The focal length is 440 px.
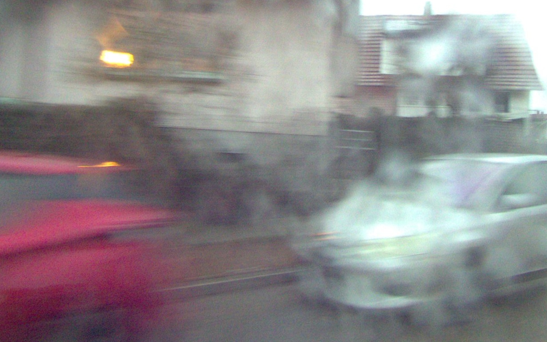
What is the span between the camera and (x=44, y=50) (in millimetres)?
8217

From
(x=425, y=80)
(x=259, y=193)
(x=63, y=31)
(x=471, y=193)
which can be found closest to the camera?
(x=471, y=193)

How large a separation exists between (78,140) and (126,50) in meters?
1.29

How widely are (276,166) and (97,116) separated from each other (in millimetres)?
3114

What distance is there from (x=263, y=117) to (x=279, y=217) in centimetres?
182

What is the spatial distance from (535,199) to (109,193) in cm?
390

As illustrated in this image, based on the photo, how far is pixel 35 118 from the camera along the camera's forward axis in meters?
5.40

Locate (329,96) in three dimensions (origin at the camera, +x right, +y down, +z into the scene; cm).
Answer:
(102, -129, 781)

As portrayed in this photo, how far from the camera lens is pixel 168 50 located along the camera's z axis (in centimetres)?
538

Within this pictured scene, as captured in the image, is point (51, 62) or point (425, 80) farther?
point (425, 80)

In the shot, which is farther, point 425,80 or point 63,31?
point 425,80

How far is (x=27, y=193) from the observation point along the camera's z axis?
247cm

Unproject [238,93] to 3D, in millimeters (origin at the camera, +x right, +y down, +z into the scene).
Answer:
(-614, -1345, 7890)

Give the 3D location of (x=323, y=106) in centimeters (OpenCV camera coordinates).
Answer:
(90, -111, 776)

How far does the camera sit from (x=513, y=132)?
10.3m

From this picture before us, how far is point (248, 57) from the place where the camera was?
7870 millimetres

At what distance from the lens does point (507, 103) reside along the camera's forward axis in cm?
2166

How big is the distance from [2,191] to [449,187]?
514cm

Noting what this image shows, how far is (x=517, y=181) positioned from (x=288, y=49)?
186 inches

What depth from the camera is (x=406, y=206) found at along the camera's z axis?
162 inches

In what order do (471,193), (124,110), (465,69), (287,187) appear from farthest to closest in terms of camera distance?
1. (465,69)
2. (287,187)
3. (124,110)
4. (471,193)

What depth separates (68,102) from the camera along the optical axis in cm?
688

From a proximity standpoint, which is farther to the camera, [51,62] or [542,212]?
[51,62]
